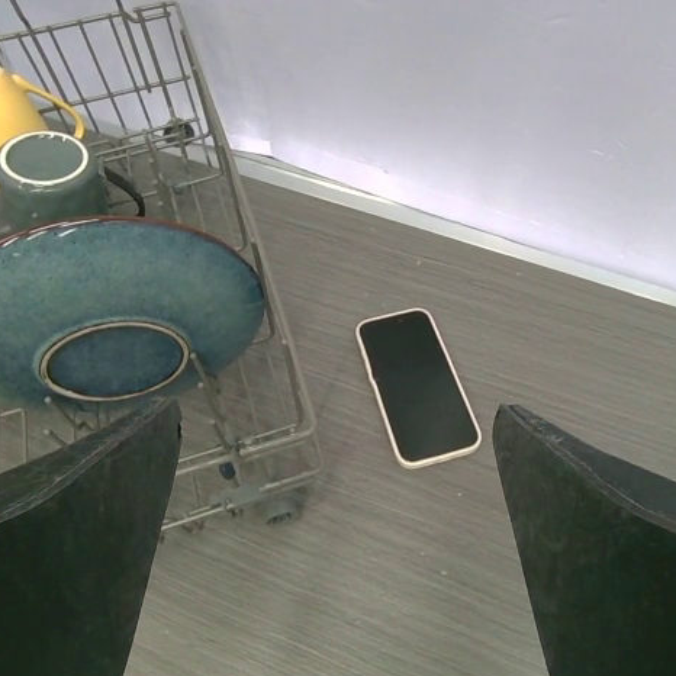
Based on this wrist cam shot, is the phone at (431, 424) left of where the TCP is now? No
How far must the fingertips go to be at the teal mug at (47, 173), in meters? Approx. 0.448m
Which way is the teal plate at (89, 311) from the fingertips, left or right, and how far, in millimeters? 146mm to the left
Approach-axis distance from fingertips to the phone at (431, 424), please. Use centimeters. Approx. 18.3cm
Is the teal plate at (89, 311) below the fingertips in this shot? No
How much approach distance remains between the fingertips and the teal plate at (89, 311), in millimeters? Approx. 145mm
